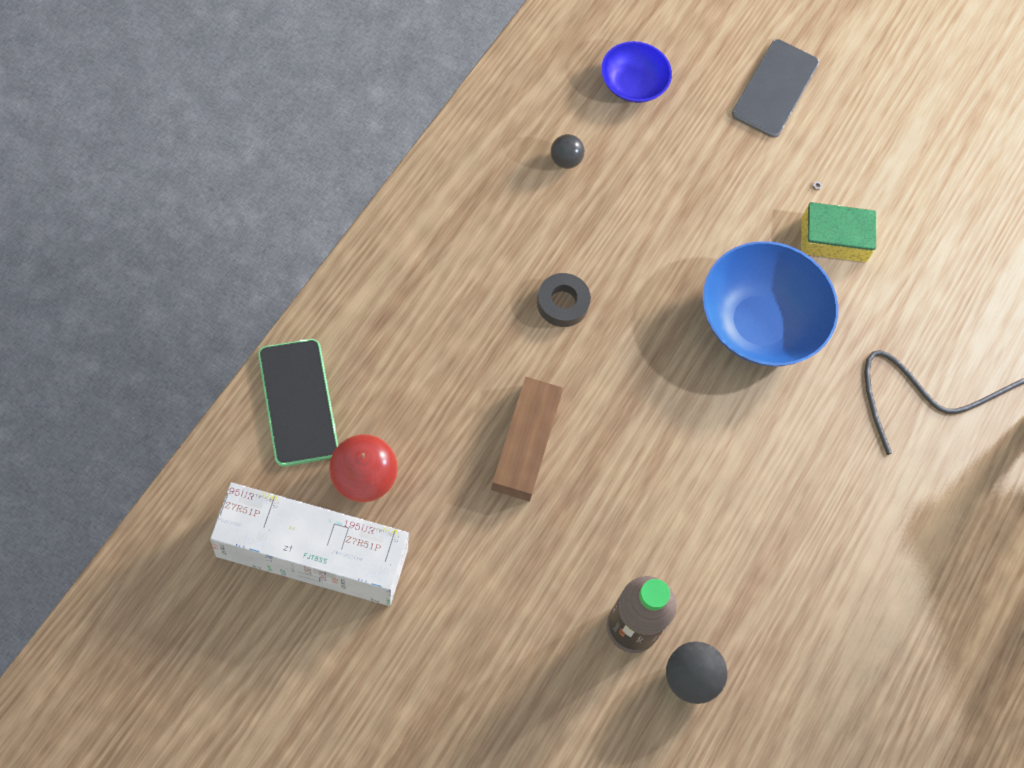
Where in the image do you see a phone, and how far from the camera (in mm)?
[298,402], 1713 mm

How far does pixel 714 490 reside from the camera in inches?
67.90

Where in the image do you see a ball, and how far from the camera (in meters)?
(567, 151), 1.840 meters

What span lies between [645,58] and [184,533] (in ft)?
2.801

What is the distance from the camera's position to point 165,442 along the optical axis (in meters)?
2.599

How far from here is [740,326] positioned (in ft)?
5.927

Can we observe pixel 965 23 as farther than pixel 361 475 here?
Yes

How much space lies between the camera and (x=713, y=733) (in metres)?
1.614

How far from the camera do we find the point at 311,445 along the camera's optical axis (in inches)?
66.70

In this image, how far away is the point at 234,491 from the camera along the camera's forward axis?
160.2 cm

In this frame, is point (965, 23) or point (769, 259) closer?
point (769, 259)

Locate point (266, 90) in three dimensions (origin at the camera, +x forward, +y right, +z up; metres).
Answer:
(2.898, -0.481, 0.575)

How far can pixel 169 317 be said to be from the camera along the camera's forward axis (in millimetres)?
2692

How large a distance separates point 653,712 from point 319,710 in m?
0.363

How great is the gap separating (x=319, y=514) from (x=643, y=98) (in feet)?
2.339

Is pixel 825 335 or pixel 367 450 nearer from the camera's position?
pixel 367 450

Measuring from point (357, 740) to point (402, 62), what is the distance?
1.712 m

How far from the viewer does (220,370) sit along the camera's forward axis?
2660mm

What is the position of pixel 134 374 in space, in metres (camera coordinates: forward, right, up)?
(2.643, -0.675, 0.017)
